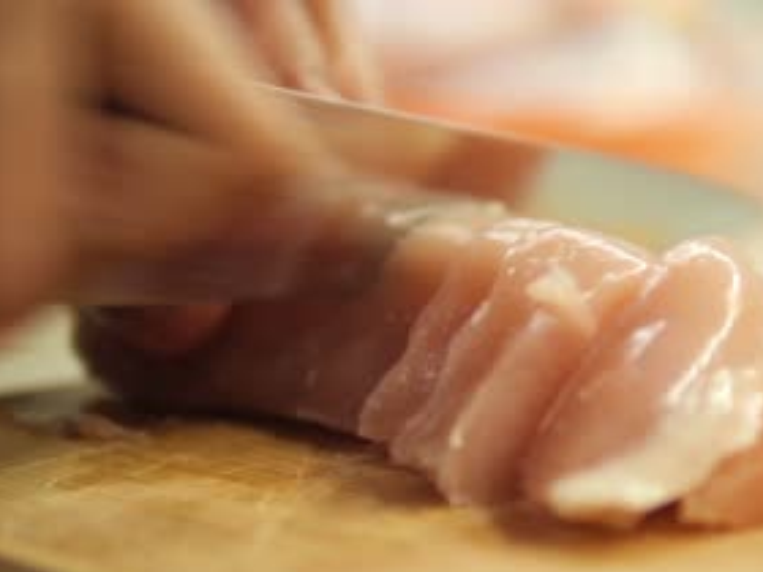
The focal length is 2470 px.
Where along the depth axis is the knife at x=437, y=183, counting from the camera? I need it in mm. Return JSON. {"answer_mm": 601}
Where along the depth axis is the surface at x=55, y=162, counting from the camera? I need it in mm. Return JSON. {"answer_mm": 492}
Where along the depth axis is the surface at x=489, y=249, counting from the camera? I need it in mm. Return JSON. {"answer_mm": 554}
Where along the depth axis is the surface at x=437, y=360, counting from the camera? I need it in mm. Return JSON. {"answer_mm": 558}
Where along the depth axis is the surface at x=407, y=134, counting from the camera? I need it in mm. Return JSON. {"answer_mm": 588}
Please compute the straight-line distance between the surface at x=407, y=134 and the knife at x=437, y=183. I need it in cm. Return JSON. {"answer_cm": 1.8}
